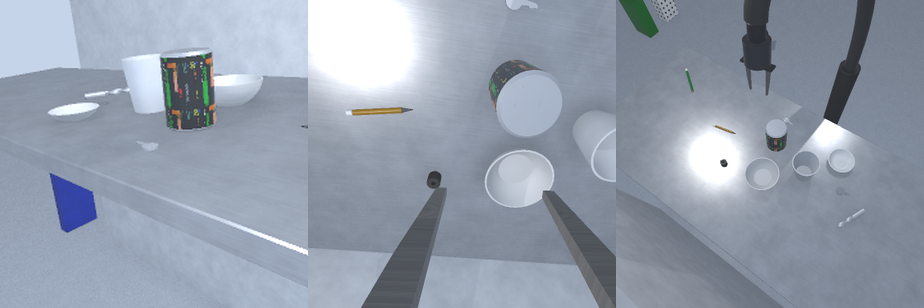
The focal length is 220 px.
depth of the bowl at (518, 177)
(in centimeters) Return JSON.
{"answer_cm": 40.3}
the depth at point (488, 210)? (in centimeters) Return JSON.
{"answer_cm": 44.6}
what is distance of the can at (526, 99) to the camera
(in centimeters) Return JSON.
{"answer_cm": 23.2}
Depth reading at the gear at (434, 180)? (in centimeters) Return JSON.
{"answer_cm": 38.7}
Let me know the depth of point (351, 277). (in centimeters) Return JSON.
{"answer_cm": 56.9}
Given the key at (518, 0) and point (308, 117), return the one farther from the camera. Return JSON.
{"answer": "point (308, 117)"}
i need the depth for the pen at (376, 111)
(in centimeters) Return JSON.
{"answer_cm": 34.9}
Depth of point (432, 79) from the viewer? (in centimeters) Return JSON.
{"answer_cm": 33.4}
